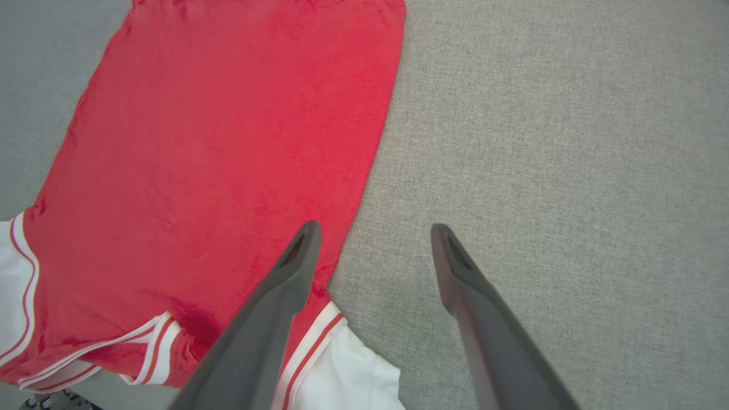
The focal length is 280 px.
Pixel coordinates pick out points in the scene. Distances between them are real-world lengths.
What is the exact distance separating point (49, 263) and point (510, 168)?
1.343ft

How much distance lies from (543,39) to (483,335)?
261 mm

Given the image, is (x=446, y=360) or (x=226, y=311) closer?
(x=446, y=360)

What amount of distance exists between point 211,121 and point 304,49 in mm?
104

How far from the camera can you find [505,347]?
0.062 meters

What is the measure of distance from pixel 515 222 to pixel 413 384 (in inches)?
5.14

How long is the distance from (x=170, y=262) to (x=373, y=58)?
237mm

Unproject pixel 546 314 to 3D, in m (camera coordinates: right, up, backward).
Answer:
(0.121, -0.073, -0.183)

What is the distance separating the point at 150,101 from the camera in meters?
0.257

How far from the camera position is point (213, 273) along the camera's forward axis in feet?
0.707

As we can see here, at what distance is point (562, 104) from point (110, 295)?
0.395m

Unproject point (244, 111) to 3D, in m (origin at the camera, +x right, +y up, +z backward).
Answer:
(-0.103, 0.080, -0.240)

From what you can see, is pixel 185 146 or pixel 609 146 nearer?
pixel 609 146

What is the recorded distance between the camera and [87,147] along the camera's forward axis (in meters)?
0.258

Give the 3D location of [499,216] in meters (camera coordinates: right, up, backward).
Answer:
(0.095, -0.009, -0.196)

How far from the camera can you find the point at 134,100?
0.854 feet

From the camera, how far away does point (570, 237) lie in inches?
7.44

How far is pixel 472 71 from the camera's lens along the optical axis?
0.223 metres

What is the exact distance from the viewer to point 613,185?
193 mm

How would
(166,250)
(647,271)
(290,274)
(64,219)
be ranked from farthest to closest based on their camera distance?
(64,219) → (166,250) → (647,271) → (290,274)

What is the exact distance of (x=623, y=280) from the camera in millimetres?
181

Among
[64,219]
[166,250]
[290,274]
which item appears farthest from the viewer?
[64,219]

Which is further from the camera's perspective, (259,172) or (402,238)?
(259,172)
